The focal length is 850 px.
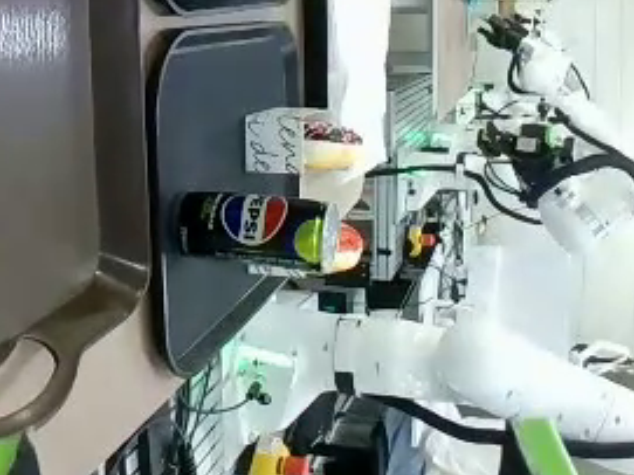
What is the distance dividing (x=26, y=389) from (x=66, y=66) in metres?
0.179

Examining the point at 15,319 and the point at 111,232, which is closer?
the point at 15,319

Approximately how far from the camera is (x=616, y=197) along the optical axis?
129.5cm

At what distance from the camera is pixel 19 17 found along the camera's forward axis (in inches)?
15.92

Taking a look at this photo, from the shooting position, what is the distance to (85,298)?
485mm

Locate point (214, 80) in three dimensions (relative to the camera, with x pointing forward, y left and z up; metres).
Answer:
(0.675, 0.083, 0.127)

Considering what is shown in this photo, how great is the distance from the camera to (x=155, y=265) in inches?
22.98

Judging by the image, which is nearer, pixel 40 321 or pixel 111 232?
pixel 40 321

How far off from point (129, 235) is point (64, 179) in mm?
65

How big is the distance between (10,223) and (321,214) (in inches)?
9.53

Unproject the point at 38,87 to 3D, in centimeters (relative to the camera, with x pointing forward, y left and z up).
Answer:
(42.7, 14.7, 7.9)

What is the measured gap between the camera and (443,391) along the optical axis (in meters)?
1.131

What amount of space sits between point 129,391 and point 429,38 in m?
2.347

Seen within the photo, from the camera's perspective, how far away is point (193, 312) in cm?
65.9

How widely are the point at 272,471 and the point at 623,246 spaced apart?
65.3 centimetres

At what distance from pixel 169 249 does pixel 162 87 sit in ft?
0.384

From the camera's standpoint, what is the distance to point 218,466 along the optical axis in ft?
3.823

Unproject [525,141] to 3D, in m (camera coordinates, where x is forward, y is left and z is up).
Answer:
(1.304, -0.329, 0.147)

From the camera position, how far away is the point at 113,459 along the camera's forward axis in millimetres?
843

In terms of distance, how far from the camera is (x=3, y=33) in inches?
15.42
